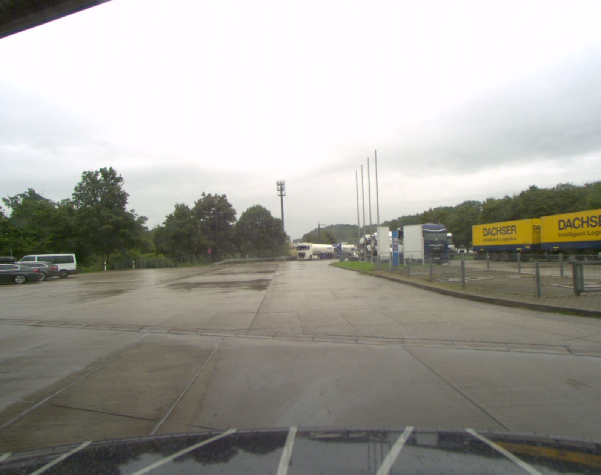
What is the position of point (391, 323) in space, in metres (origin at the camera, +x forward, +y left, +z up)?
(7.68, -2.04, -1.94)

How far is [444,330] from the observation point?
6802 mm

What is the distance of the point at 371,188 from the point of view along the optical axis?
31.9m

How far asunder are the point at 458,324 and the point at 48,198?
91.9m

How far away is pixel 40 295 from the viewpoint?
15.5 meters

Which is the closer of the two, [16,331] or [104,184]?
[16,331]

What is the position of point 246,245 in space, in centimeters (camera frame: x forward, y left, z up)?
(6344, 1004, -163)

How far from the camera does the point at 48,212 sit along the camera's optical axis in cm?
4002

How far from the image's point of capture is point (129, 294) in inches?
585

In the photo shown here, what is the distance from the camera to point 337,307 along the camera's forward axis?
393 inches

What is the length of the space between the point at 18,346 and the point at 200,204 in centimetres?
5351

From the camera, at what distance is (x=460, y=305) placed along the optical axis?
974 centimetres

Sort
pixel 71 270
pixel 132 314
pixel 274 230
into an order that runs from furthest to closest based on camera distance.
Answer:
pixel 274 230, pixel 71 270, pixel 132 314

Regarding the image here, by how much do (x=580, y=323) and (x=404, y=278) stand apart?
9.46 metres

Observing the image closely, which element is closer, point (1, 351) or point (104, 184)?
point (1, 351)

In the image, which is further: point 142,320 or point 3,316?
point 3,316

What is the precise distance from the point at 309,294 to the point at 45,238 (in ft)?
126

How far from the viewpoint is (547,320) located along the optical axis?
7.53 meters

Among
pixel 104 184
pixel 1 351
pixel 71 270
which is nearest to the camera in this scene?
pixel 1 351

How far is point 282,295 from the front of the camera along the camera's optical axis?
12950mm

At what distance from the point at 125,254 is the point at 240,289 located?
129 feet

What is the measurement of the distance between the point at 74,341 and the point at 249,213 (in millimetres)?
59165

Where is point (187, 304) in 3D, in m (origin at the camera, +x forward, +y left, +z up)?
(11.33, 3.80, -2.23)
